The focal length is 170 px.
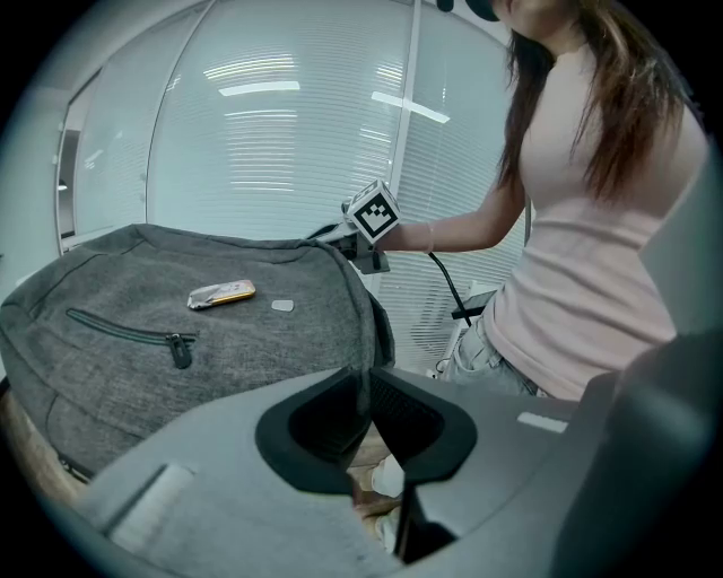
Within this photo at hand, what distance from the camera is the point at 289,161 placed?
0.511 metres

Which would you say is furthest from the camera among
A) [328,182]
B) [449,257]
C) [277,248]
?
[449,257]

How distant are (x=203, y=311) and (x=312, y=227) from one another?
550mm

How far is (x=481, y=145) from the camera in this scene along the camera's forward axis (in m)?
0.553

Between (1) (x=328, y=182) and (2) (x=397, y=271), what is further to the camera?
(2) (x=397, y=271)

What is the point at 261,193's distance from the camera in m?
0.536

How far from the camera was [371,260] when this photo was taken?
32.2cm

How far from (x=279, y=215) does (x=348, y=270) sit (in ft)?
1.782

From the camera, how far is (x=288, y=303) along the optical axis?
0.559 ft

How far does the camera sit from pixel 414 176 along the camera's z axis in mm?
588

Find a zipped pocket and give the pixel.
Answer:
(170,344)

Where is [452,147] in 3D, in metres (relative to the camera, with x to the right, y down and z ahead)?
(0.391, -0.591, 0.552)

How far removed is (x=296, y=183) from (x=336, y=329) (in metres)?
0.615

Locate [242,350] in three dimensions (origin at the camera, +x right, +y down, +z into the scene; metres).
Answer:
(-0.083, 0.046, 0.102)

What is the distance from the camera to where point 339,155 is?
0.528 m

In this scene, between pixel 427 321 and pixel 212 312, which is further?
pixel 427 321

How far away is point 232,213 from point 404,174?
0.687m

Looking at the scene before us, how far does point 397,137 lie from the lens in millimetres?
516
